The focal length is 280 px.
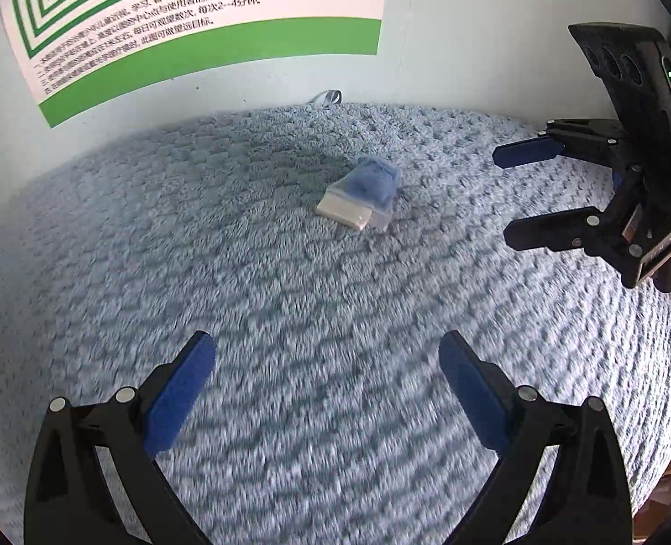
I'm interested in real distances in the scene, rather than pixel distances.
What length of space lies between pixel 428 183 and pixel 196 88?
312 mm

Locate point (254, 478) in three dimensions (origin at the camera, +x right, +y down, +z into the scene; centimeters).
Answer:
(-5.4, 14.3, 15.0)

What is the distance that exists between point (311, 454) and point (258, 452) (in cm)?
3.7

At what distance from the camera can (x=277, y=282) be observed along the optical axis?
219mm

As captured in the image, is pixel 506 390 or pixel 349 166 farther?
pixel 349 166

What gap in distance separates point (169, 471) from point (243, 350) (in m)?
0.121

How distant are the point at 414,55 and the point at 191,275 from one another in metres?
0.389

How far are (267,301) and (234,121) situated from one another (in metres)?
0.254

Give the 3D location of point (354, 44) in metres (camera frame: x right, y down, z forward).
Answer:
(0.027, -0.289, 0.269)

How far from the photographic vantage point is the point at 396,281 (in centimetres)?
22.2

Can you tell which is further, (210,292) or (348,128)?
(348,128)

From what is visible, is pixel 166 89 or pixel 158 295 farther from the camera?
pixel 166 89

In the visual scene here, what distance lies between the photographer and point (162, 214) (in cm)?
24.6

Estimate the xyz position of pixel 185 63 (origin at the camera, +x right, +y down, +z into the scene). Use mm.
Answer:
(-181, -254, 234)

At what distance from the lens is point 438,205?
25.9cm

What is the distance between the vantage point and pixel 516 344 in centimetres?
19.9

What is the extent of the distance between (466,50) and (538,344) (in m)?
0.402

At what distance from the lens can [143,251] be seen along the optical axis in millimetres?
226

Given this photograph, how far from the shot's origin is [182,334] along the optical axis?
19.4 centimetres

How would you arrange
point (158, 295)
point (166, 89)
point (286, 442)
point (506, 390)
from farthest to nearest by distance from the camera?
point (166, 89)
point (158, 295)
point (286, 442)
point (506, 390)

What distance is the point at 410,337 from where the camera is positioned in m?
0.202

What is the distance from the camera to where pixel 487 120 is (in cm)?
35.8

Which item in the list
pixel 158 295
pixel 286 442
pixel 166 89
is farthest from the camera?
pixel 166 89
